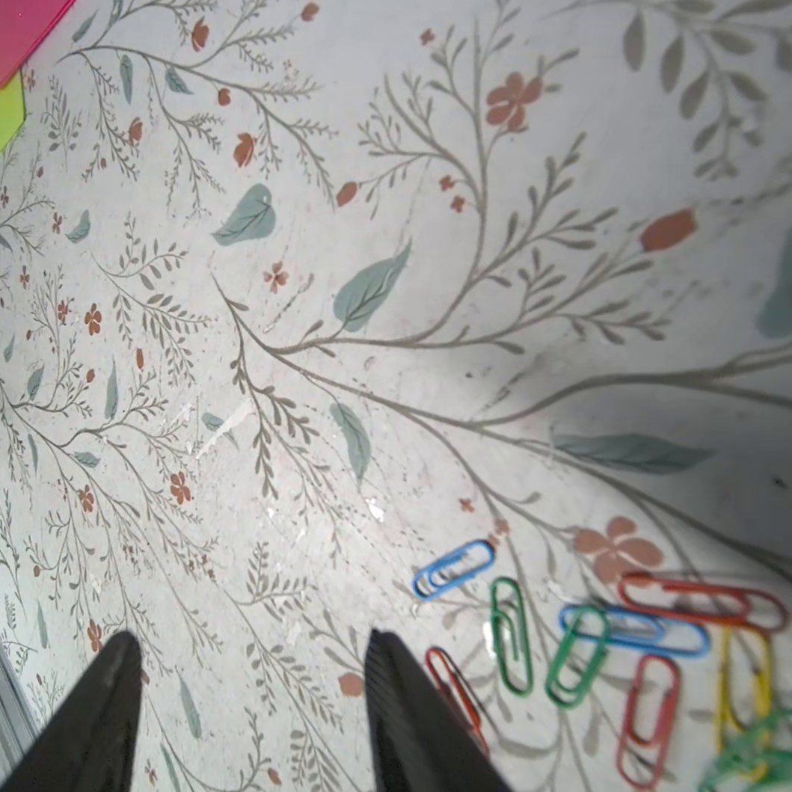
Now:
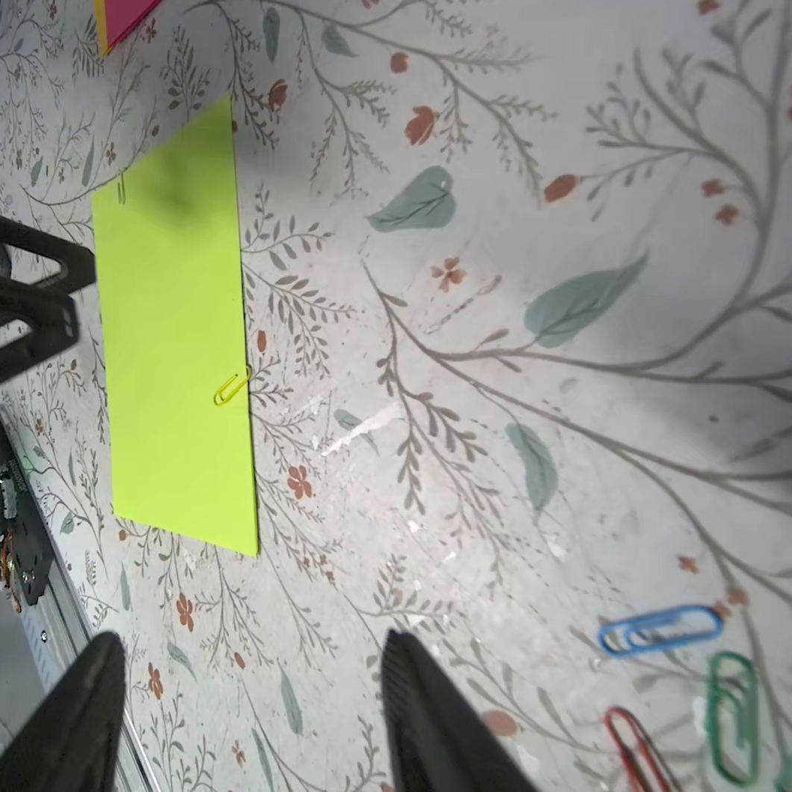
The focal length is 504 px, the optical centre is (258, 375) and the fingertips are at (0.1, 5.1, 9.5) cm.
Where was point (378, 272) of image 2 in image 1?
[224, 283]
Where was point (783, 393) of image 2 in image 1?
[510, 346]
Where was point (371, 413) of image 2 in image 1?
[230, 412]
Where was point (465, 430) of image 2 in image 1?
[301, 415]
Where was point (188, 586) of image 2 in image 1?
[96, 611]
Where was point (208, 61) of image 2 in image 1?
[78, 105]
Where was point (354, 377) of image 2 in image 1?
[214, 381]
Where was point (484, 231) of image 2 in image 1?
[297, 236]
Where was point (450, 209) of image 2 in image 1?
[272, 220]
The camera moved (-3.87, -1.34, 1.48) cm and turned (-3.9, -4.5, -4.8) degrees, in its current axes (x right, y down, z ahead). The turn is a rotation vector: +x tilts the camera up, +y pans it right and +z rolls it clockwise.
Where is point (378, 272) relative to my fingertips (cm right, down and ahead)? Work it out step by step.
Same point in image 1: (224, 283)
Lens distortion: small
Without the rotation = (224, 283) rotated by (3.9, 4.5, 4.8) degrees = (273, 246)
Disparity in x = 273 - 378 = -105 px
Pixels from centre = 273 - 258 = 15 px
Depth = (focal length * move right - pixels from centre * move ahead) / disparity = (504 * (-3.87) - 15 * 1.48) / (-105) = (-1950.48 - 22.2) / (-105) = -1972.68 / (-105) = 18.8 cm
Right of the camera ~ 4.5 cm
Down from the camera ~ -3.6 cm
Offset = (right, down, depth) - fingertips = (4.5, -3.6, 18.8) - (0.1, 5.1, 9.5) = (4.4, -8.7, 9.3) cm
Between the fingers? no
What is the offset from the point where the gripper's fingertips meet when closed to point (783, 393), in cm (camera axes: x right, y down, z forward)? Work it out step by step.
Same point in image 1: (510, 346)
Lens distortion: small
Without the rotation = (510, 346) rotated by (3.9, 4.5, 4.8) degrees = (566, 333)
Disparity in x = 566 - 783 = -217 px
Pixels from centre = 566 - 258 = 308 px
Depth = (focal length * move right - pixels from centre * move ahead) / disparity = (504 * (-3.87) - 308 * 1.48) / (-217) = (-1950.48 - 455.84) / (-217) = -2406.32 / (-217) = 11.1 cm
Right of the camera = (x - centre x) * depth / focal length = (783 - 258) * 11.1 / 504 = 11.6 cm
Down from the camera = (y - centre y) * depth / focal length = (393 - 375) * 11.1 / 504 = 0.4 cm
Offset = (right, down, depth) - fingertips = (11.6, 0.4, 11.1) - (0.1, 5.1, 9.5) = (11.5, -4.7, 1.6) cm
Between the fingers? no
